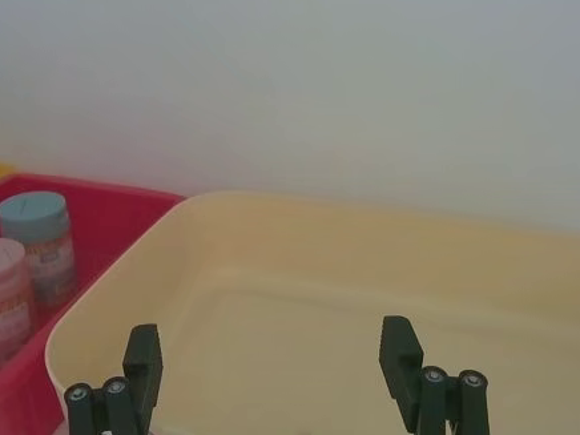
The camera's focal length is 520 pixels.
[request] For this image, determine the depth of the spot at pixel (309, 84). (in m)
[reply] 0.407
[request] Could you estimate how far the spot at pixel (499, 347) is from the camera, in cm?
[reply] 38.6
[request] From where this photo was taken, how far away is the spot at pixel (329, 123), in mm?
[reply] 414
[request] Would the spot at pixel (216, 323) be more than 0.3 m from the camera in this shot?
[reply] Yes.
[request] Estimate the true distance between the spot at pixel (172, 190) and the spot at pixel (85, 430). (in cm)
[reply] 36.1
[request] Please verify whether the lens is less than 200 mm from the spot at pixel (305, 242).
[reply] No.
